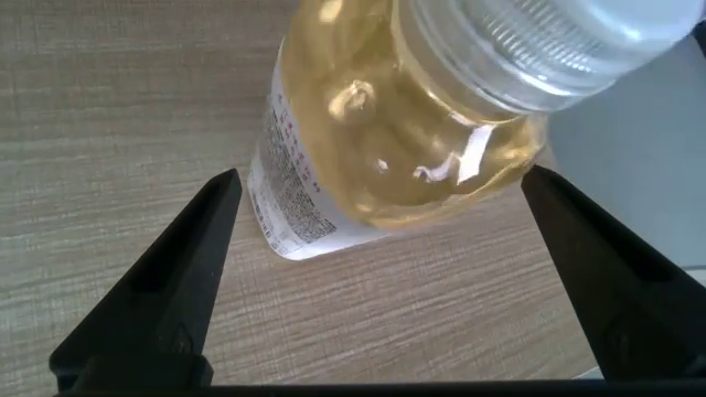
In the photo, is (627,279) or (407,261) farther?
(407,261)

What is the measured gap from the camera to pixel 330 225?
0.109 m

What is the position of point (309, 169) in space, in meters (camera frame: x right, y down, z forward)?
(-0.011, -0.007, 0.095)

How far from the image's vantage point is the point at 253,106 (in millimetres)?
222

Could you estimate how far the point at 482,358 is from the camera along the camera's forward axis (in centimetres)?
22.6

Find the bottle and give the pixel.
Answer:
[385,143]

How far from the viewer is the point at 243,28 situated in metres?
0.234

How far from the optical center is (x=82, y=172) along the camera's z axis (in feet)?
0.598

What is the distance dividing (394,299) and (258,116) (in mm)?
140

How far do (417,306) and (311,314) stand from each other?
6.7cm

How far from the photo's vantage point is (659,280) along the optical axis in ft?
0.244

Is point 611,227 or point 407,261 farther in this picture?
point 407,261

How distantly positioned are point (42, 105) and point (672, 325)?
0.259 meters

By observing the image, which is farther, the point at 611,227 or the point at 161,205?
the point at 161,205

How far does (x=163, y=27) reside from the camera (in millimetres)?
217

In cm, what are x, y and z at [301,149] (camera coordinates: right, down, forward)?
(-1.3, -1.2, 9.3)

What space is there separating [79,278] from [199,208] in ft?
0.399

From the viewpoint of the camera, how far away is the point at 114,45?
0.205 meters
